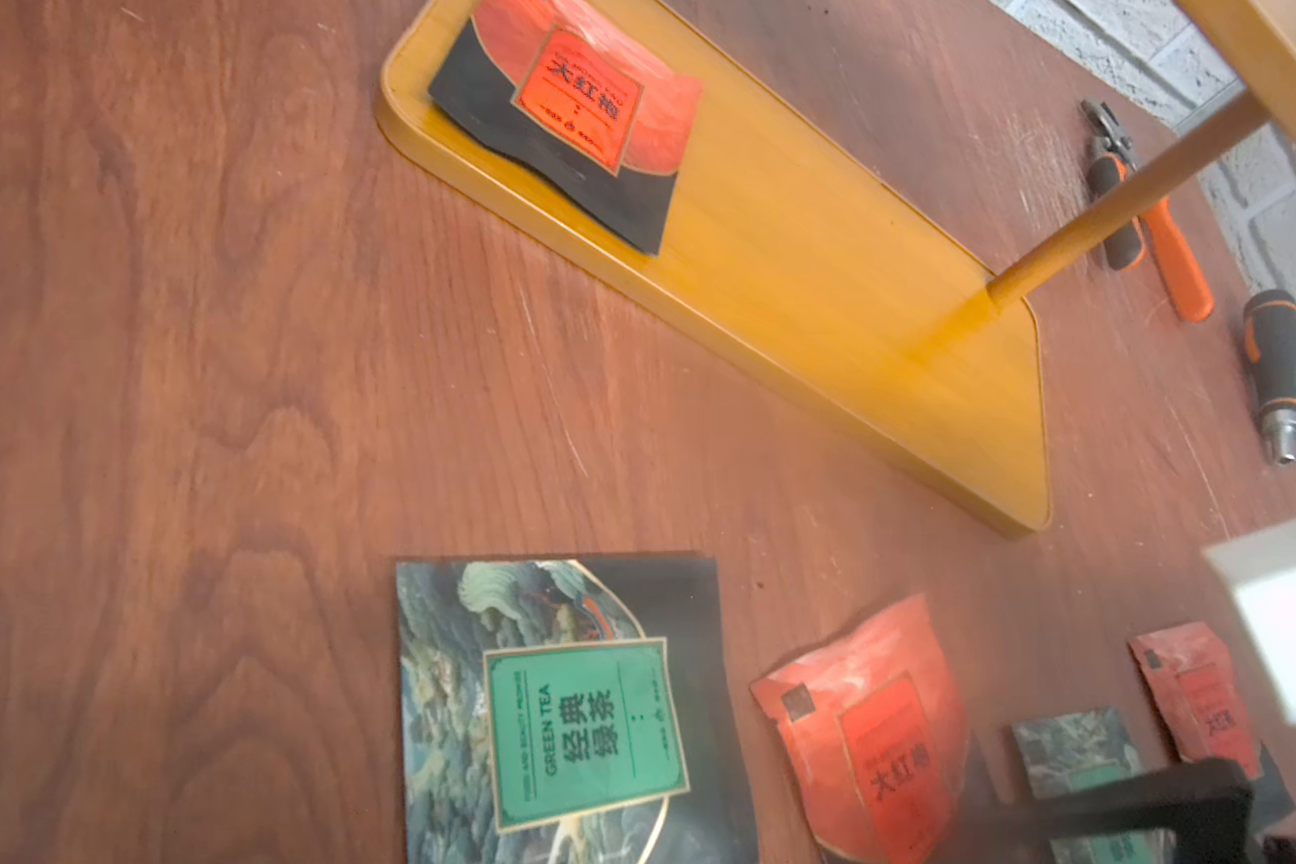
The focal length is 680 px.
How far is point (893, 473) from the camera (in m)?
0.27
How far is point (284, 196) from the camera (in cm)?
18.1
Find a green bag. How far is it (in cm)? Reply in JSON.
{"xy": [584, 759], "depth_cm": 16.5}
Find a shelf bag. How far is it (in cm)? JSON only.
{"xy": [566, 98], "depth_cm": 22.4}
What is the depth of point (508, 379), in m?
0.20
